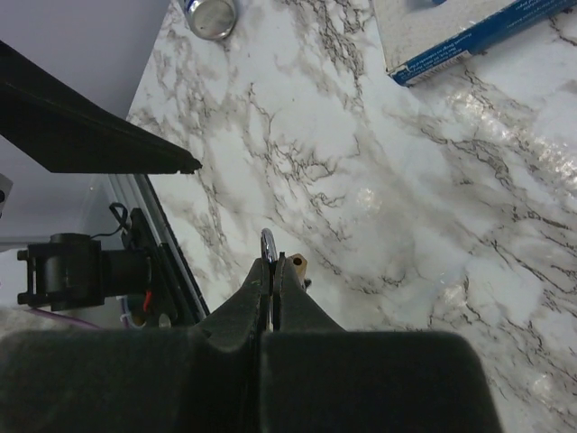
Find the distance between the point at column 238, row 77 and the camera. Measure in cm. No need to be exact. In camera coordinates, the point at column 238, row 77 has a depth of 38cm.
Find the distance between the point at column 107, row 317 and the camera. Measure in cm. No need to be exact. In camera coordinates, the point at column 107, row 317 has a depth of 61cm.
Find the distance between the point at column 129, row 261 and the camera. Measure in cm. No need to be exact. In camera coordinates, the point at column 129, row 261 has a depth of 47cm.
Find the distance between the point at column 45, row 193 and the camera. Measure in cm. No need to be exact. In camera coordinates, the point at column 45, row 193 has a depth of 66cm.
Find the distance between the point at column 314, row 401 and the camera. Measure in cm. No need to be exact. In camera coordinates, the point at column 314, row 401 has a depth of 3cm.
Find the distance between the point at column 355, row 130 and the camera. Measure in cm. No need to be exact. In camera coordinates, the point at column 355, row 130 has a depth of 28cm.
